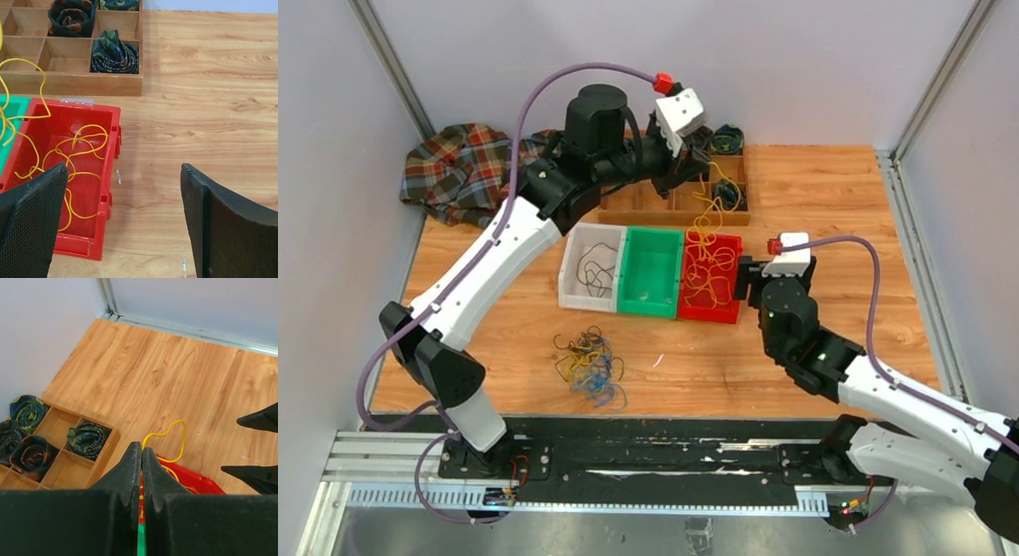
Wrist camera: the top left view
How much further away from here is pixel column 155, row 199 than the red bin seen at column 90, row 244?
A: 2.9 in
B: 1.9 in
A

Is the distance from the camera to pixel column 243, row 11 smaller than the distance from the camera to pixel column 216, row 96?
A: Yes
B: No
B

Checking: how far is pixel column 109, row 93 from my camera right now?
A: 34.1 in
B: 24.0 in
C: 16.8 in
D: 48.6 in
C

Has pixel column 50, row 26 got more than 9.5 in of space between it and the camera?
A: No
B: Yes
B

how far away is pixel column 173, row 122 from the red bin seen at column 90, row 244
A: 4.8 in
B: 9.0 in
B

how far is pixel column 50, row 26 from pixel column 216, row 96 in real life
A: 12.4 in
B: 25.8 in
A

